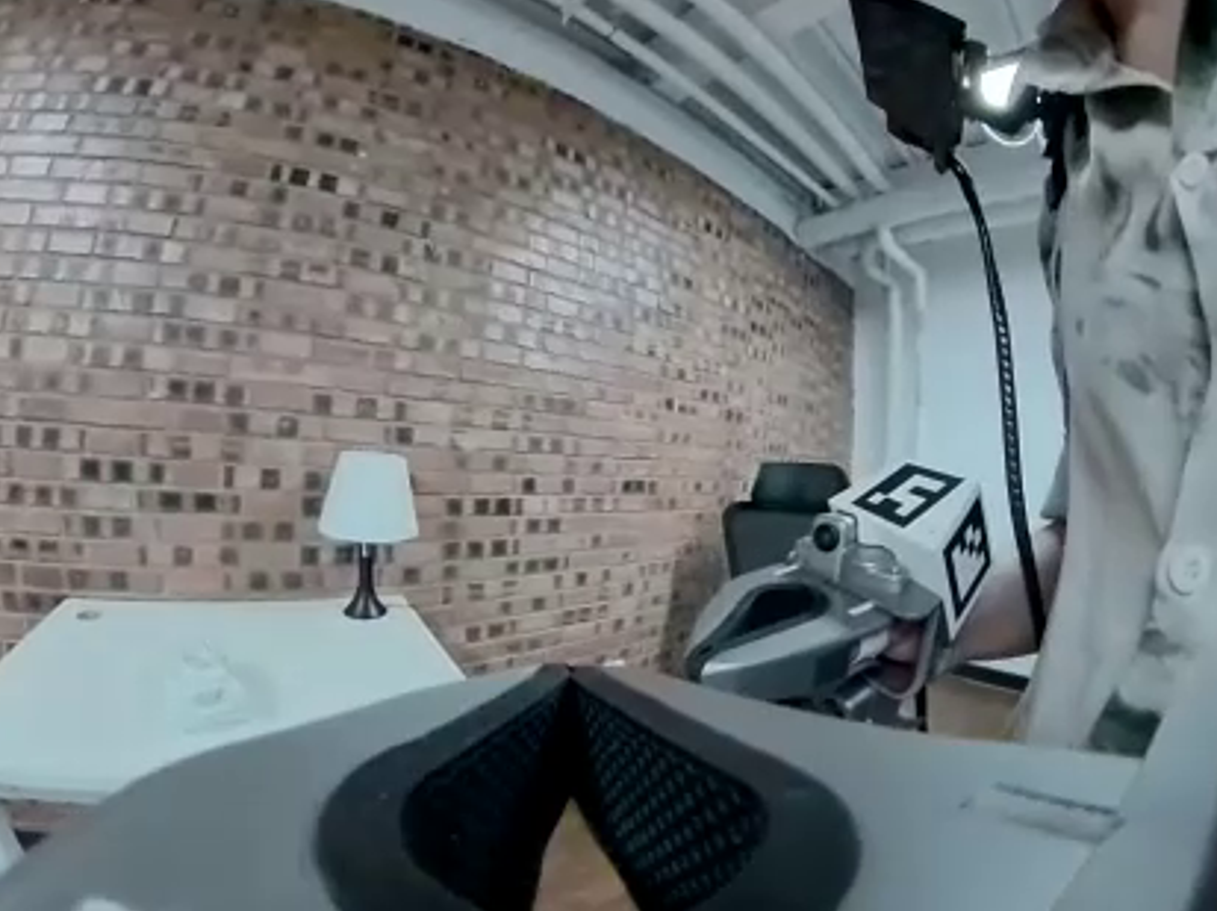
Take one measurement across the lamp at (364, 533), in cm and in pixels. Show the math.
True size ≈ 19.4 cm
Endpoints: (322, 533), (416, 533)
Size in the image = 416 − 322 = 94 px
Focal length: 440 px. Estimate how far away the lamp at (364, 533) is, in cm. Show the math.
Depth = focal length × true size ÷ size in the image = 440 × 19.4 ÷ 94 = 90.8 cm
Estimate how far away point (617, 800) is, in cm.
8.4
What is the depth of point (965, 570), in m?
0.195
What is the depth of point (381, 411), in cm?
101.9
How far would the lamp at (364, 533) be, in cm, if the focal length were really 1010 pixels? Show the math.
Depth = focal length × true size ÷ size in the image = 1010 × 19.4 ÷ 94 = 208.4 cm
